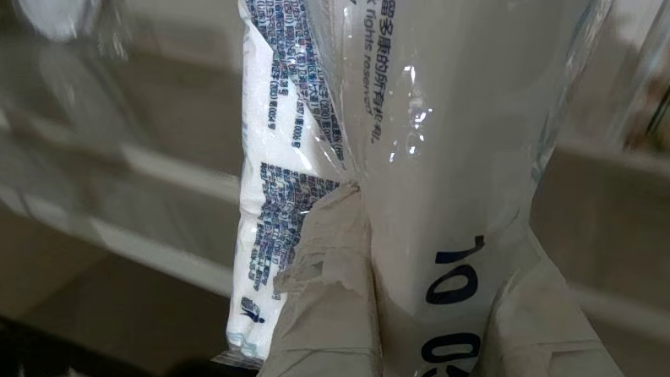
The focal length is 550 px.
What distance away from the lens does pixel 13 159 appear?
379 millimetres

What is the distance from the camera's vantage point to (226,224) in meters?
0.321

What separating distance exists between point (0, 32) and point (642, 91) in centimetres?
54.7

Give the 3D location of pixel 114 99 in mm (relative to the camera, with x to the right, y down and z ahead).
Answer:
(-173, -69, 445)

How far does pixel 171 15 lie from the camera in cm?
49.6

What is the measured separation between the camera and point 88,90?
0.458 metres

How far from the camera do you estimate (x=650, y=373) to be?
0.233 meters

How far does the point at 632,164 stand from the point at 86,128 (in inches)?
14.85

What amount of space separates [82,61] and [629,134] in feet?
1.471

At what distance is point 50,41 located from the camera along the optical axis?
0.526 metres

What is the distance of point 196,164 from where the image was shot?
36.8cm

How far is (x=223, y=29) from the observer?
1.555 feet

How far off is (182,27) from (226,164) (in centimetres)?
18.9

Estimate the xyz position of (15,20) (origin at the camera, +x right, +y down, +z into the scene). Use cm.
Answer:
(-30.4, -15.9, 54.9)

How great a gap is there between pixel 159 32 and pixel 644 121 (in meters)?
0.406

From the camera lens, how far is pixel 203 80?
48.3cm

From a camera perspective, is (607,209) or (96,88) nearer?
(607,209)

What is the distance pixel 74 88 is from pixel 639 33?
0.416m

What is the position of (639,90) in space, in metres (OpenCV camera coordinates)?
(0.186, -0.060, 0.325)
